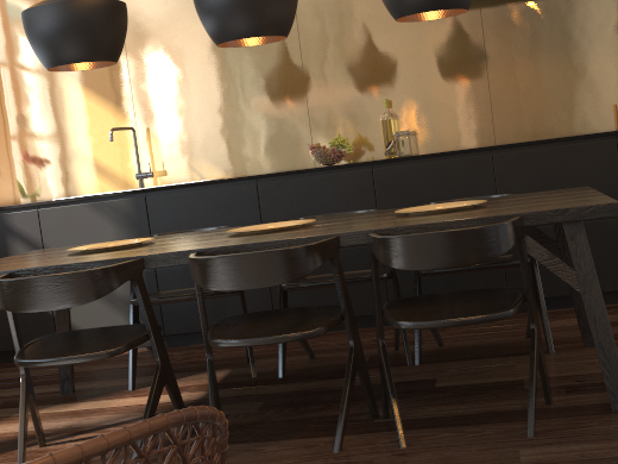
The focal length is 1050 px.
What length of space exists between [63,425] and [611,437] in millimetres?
2198

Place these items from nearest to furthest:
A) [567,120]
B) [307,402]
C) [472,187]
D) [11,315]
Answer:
[11,315] < [307,402] < [472,187] < [567,120]

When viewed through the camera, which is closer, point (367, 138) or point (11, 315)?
point (11, 315)

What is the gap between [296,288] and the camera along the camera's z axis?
470 centimetres

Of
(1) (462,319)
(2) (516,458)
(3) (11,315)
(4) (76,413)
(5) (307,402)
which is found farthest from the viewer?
(4) (76,413)

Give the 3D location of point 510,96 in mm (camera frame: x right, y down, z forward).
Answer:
(1166, -780, 6074)

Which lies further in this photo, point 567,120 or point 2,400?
point 567,120

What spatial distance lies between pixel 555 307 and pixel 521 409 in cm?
200

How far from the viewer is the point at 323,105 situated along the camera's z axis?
626 cm

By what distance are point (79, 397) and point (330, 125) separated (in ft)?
7.75

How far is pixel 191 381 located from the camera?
480cm

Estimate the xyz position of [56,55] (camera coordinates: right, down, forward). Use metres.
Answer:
(-0.97, -0.68, 4.06)

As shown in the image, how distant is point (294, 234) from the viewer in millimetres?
3691

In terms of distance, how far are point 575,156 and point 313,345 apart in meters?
1.65

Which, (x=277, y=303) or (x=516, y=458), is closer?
(x=516, y=458)

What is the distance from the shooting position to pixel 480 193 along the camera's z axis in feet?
17.9

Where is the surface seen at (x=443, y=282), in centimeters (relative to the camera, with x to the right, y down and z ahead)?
(71, 27, 553)

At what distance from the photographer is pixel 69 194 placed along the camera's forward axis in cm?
659

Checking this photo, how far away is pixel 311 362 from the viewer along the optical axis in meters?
4.89

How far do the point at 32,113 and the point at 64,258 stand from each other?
112 inches

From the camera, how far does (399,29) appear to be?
20.2 ft

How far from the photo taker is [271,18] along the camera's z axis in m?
3.93

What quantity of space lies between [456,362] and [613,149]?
5.20 feet
